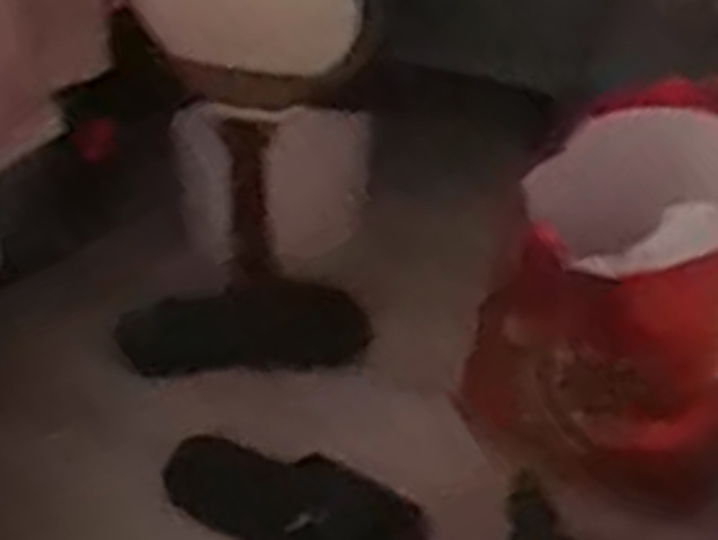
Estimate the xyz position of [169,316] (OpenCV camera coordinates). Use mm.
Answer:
(-223, 54, 1774)

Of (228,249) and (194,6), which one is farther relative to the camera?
(228,249)

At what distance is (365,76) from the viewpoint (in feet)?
5.63

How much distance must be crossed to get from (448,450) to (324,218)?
11.66 inches

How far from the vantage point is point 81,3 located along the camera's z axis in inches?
59.70

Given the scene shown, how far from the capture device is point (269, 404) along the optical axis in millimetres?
1659

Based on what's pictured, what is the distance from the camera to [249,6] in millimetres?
1484

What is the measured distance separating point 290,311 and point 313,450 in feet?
0.65

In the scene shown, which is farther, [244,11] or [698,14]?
[698,14]

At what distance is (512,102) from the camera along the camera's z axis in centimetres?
176.5

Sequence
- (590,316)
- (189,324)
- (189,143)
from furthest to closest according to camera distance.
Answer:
(189,324) > (189,143) > (590,316)

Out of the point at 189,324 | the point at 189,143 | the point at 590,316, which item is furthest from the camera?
the point at 189,324

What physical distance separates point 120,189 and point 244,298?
0.694 ft

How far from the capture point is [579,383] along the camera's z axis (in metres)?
1.49

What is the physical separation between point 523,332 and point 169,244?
0.44m

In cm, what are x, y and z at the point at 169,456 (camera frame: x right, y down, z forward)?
(-21.0, 20.6, 166.9)

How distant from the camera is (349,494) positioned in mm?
1627

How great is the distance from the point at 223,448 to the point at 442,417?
0.25 m

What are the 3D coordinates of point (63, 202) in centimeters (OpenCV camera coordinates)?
(-31.9, -7.3, 162.8)

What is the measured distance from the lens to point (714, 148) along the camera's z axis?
1.42 metres

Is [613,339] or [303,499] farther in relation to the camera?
[303,499]

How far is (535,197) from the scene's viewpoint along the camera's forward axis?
4.779ft

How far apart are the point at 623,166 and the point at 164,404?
56.9 centimetres
